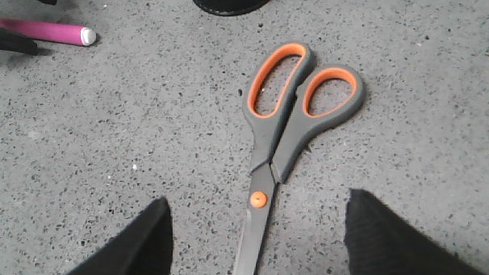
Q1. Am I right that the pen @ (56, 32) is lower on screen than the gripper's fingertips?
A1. No

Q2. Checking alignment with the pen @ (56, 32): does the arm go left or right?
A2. Left

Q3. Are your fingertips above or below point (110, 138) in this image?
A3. Below

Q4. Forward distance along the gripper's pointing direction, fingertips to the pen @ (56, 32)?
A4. About 24.4 cm

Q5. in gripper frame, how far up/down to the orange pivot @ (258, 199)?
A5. Down: 5.8 cm

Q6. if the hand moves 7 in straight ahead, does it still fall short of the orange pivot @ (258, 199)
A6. No

